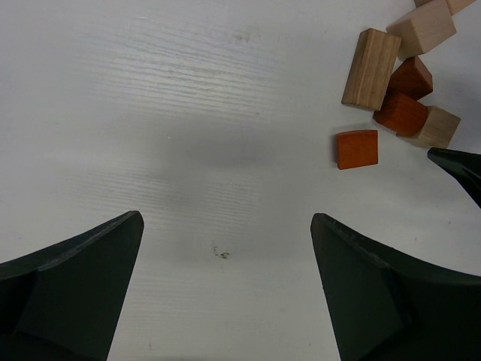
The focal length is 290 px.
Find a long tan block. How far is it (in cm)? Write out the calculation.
Pixel: (378, 47)
Edge pixels: (360, 107), (382, 31)
Size in pixels = √((382 − 360)² + (107 − 31)²) = 79 px
True size ≈ 6.0 cm
Depth = focal length × true size ÷ size in pixels = 290 × 6.0 ÷ 79 = 22.0 cm
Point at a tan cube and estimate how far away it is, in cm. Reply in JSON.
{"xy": [428, 25], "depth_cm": 21.9}
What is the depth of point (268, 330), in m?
0.299
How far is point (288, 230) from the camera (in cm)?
27.5
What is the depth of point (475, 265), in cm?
31.7
